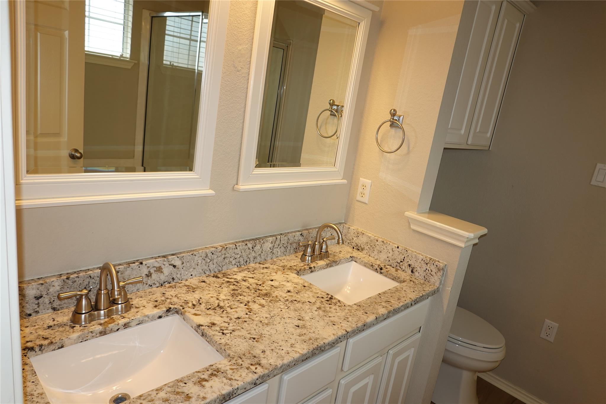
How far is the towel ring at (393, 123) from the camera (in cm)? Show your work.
Edges: (391, 108), (391, 153)
Actual size: about 20.3 cm
Size in the image = 153 - 108 = 45 px
Focal length: about 400 px
Distance from the camera = focal length * actual size / size in the image = 400 * 20.3 / 45 = 180.4 cm
